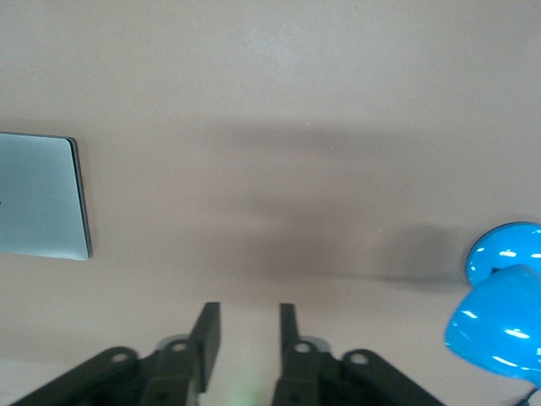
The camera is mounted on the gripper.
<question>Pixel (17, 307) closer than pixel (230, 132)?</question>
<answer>No</answer>
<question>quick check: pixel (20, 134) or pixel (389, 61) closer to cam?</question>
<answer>Pixel (389, 61)</answer>
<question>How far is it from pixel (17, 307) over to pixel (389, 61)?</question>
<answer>78.5 cm</answer>
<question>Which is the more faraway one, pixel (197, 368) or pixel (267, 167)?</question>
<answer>Pixel (267, 167)</answer>
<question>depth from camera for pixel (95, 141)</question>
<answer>50.4 cm</answer>
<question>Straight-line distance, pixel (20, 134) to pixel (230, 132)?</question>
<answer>33.1 cm</answer>
